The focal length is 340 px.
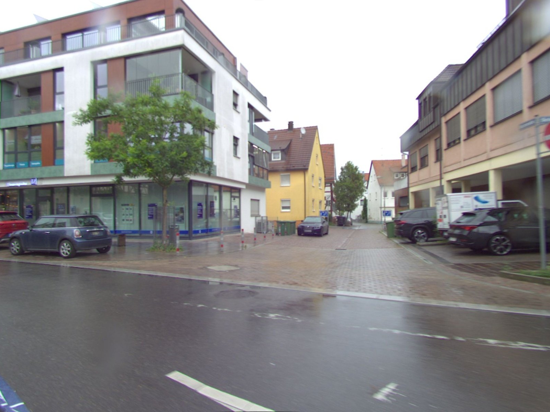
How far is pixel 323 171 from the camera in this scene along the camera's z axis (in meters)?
44.6

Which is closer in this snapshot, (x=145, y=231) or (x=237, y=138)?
(x=145, y=231)

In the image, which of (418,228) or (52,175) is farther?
(52,175)

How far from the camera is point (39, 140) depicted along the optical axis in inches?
747

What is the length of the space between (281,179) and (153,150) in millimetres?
26235

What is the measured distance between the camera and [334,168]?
172ft

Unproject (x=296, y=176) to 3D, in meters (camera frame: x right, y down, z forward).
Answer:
(2.29, -3.11, 37.25)

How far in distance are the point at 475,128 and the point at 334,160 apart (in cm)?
3670

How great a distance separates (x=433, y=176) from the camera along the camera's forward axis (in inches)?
1019

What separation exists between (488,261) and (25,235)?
14.7 m

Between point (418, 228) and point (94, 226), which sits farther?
point (418, 228)

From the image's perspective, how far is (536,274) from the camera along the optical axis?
7.20m

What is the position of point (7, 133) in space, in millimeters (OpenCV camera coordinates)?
(-16000, -4229, 19811)

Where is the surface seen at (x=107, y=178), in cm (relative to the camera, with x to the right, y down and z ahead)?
(-872, -139, 1748)

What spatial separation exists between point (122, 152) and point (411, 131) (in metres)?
24.5

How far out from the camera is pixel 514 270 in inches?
304

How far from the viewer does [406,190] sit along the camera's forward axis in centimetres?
3369

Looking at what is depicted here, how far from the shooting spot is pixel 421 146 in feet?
94.1

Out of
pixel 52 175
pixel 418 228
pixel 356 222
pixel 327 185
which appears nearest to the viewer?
pixel 418 228

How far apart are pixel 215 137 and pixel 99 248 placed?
968cm

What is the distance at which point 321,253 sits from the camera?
46.4 feet

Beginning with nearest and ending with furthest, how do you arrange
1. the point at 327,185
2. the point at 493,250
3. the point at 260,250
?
1. the point at 493,250
2. the point at 260,250
3. the point at 327,185

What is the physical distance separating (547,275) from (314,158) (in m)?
33.1
